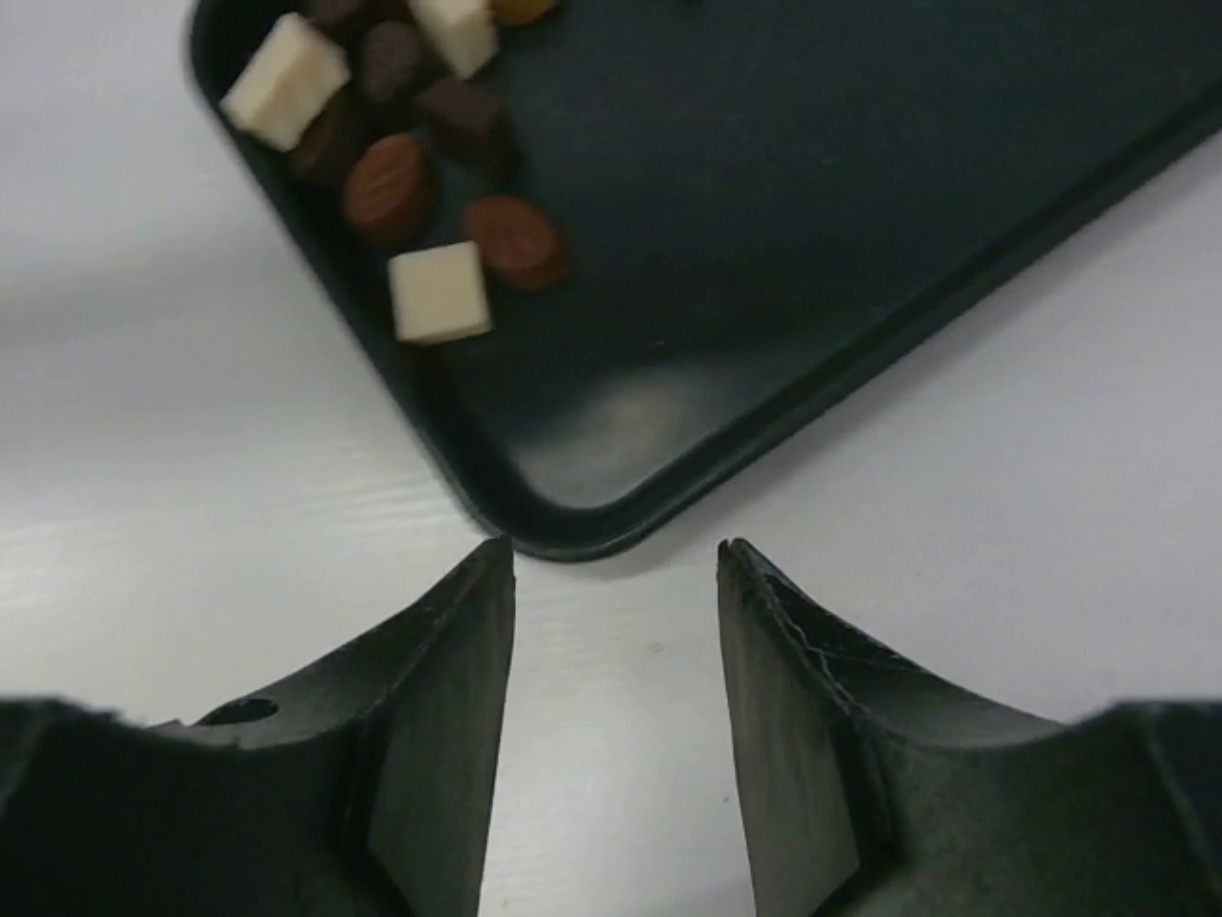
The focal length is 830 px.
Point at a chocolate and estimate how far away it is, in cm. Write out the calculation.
Position in the image: (466, 113)
Opposite edges: (418, 97), (518, 149)
Span in pixels = sqrt((518 - 418)^2 + (149 - 97)^2) = 113 px
Real span: about 3.4 cm
Depth = focal length * real span / span in pixels = 830 * 3.4 / 113 = 25.0 cm
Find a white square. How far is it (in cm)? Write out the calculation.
Position in the image: (438, 285)
Opposite edges: (428, 249), (446, 341)
Span in pixels = sqrt((446 - 428)^2 + (341 - 249)^2) = 94 px
Real span: about 3.0 cm
Depth = focal length * real span / span in pixels = 830 * 3.0 / 94 = 26.5 cm
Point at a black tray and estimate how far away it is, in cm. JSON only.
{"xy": [814, 163], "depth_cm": 25.9}
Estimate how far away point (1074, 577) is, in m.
0.230
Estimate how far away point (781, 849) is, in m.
0.092
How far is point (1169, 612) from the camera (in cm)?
22.5
